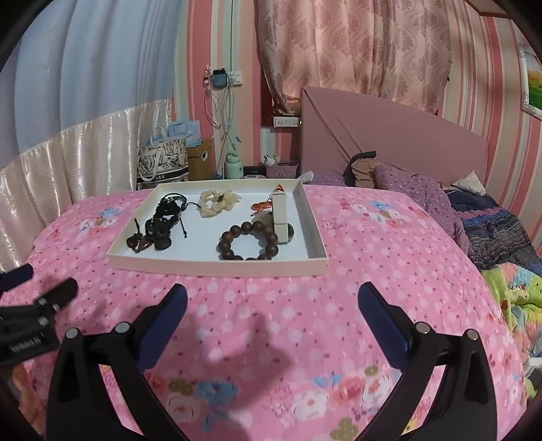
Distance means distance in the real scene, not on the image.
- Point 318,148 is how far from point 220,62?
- Just about 78.6 centimetres.
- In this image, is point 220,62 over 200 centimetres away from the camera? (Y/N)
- N
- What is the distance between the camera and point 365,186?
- I'd estimate 102.2 centimetres.
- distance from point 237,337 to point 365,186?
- The distance is about 102.8 centimetres.
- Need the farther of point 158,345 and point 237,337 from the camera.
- It's point 237,337.
